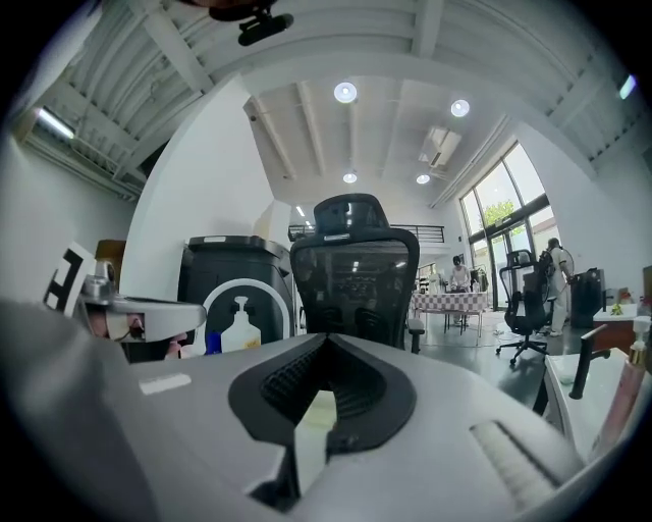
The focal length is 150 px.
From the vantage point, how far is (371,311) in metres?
0.537

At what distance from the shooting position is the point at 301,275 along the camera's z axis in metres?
0.642

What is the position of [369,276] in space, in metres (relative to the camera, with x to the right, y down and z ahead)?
(0.141, 0.066, 0.518)

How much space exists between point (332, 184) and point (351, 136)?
6.975 feet

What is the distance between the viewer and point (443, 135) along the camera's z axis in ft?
9.918

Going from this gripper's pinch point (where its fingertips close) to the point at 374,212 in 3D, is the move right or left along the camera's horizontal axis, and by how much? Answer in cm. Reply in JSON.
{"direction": "right", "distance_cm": 17.4}

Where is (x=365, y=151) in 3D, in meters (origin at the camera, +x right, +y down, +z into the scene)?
(1.310, -3.813, 4.774)

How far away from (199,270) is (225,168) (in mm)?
1911

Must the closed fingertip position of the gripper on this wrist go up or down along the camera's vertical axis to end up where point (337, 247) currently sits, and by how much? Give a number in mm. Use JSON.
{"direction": "up", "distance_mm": 91}

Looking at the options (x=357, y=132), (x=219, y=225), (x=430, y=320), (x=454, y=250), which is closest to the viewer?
(x=219, y=225)

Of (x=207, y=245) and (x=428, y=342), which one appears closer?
(x=207, y=245)

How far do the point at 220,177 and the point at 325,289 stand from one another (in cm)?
215.5

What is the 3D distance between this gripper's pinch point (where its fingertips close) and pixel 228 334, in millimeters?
337

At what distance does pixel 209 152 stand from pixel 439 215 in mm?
7381

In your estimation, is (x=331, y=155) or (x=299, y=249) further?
(x=331, y=155)

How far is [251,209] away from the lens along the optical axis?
2.482m

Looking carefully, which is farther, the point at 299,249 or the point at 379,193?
the point at 379,193

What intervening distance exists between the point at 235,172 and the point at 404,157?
5.342 metres

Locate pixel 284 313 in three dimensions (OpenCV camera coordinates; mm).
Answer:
(-105, 134, 349)

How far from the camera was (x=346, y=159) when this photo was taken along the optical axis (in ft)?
17.760

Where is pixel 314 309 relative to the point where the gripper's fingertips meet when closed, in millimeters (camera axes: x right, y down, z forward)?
(-54, 167, 526)

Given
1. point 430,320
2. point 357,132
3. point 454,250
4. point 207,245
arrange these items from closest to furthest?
1. point 207,245
2. point 430,320
3. point 357,132
4. point 454,250

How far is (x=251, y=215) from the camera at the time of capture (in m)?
2.474

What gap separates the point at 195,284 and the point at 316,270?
60.4 centimetres

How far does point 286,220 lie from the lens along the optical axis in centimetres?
192.9

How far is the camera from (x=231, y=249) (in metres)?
0.632

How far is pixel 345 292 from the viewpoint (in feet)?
1.853
